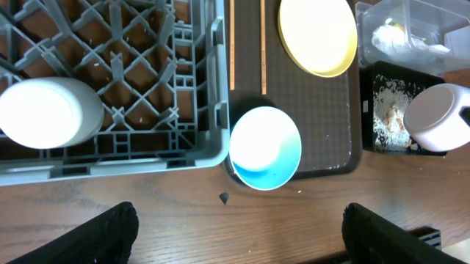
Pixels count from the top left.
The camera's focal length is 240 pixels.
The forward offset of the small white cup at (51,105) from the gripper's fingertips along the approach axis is 11.1 cm.
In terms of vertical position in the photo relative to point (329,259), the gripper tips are further up.
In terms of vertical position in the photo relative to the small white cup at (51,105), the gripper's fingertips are further down.
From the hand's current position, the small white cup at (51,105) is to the left.
